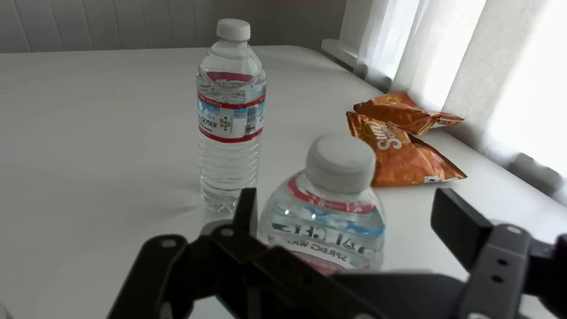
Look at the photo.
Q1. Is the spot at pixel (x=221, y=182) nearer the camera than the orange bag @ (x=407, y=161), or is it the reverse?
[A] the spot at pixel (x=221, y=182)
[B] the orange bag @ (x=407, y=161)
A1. A

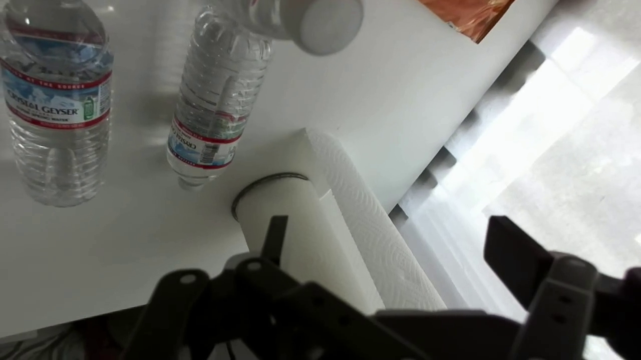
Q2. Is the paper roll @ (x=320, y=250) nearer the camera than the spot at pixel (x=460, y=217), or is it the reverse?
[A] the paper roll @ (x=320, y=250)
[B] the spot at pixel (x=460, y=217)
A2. A

